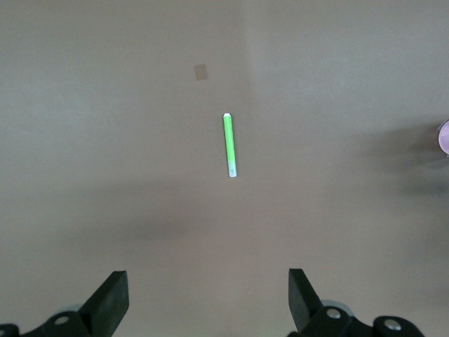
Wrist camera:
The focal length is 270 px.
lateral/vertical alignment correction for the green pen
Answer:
Right 1.7 centimetres / up 7.9 centimetres
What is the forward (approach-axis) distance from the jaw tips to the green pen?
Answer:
Approximately 41.3 centimetres
